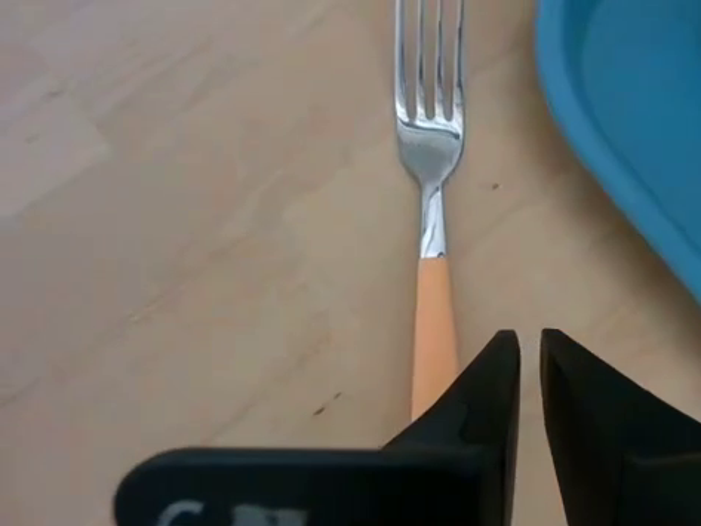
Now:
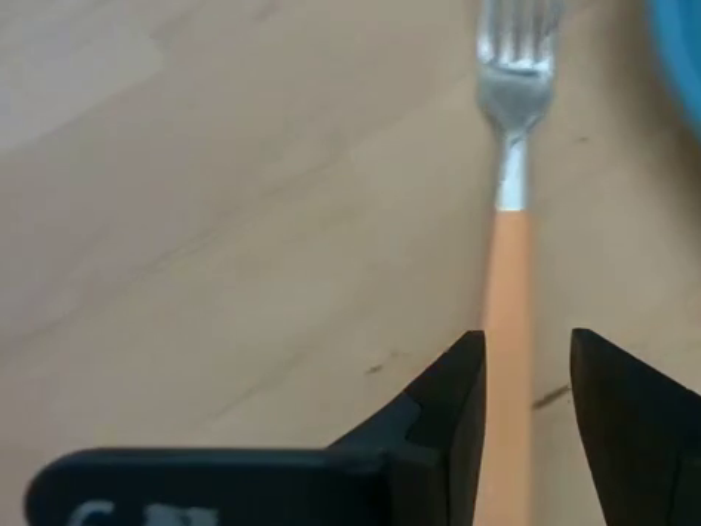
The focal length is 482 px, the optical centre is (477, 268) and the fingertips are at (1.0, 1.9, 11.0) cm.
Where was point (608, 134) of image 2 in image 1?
[516, 179]
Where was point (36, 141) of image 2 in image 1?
out of view
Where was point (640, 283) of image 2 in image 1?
[559, 312]
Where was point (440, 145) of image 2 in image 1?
[366, 202]
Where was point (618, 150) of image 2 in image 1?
[527, 194]
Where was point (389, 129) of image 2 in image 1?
[318, 191]
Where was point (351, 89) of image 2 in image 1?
[282, 157]
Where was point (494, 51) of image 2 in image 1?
[409, 112]
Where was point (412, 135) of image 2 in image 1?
[340, 195]
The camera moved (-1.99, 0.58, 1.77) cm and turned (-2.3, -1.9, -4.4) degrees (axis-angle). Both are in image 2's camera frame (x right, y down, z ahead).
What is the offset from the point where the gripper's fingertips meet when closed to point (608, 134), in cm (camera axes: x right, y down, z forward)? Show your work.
Match in image 1: (516, 179)
Lens distortion: small
With the camera's turn undone = (516, 179) rotated by (2.3, 1.9, 4.4) degrees = (540, 162)
Disparity in x = 540 - 608 = -68 px
Pixels from centre = 540 - 477 = 63 px
Depth = (focal length * move right - pixels from centre * move ahead) / disparity = (482 * (-1.99) - 63 * 1.77) / (-68) = (-959.18 - 111.51) / (-68) = -1070.69 / (-68) = 15.7 cm
Right of the camera = (x - centre x) * depth / focal length = (608 - 477) * 15.7 / 482 = 4.3 cm
Down from the camera = (y - centre y) * depth / focal length = (134 - 268) * 15.7 / 482 = -4.4 cm
Offset = (right, down, depth) - fingertips = (4.3, -4.4, 15.7) - (1.0, 1.9, 11.0) = (3.3, -6.3, 4.7) cm
Between the fingers? no
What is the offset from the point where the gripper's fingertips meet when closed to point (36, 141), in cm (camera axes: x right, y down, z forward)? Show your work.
Match in image 1: out of view, so can't triangulate
Depth ≈ 12.9 cm
Right of the camera ≈ -12.0 cm
Down from the camera ≈ -3.5 cm
Offset = (right, down, depth) - fingertips = (-12.0, -3.5, 12.9) - (1.0, 1.9, 11.0) = (-13.0, -5.4, 1.9) cm
Between the fingers? no
